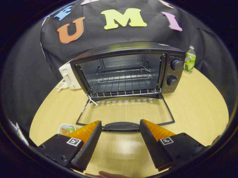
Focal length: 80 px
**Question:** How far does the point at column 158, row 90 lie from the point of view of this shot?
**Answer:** Roughly 9.3 in

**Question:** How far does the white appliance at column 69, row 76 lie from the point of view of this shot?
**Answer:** Roughly 12.5 in

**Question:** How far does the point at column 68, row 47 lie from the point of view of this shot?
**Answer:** Roughly 21.2 in

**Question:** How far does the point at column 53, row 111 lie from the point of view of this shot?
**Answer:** Roughly 10.8 in

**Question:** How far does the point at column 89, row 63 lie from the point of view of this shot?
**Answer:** Roughly 10.4 in

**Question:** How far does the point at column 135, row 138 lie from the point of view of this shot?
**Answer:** Roughly 6.3 in

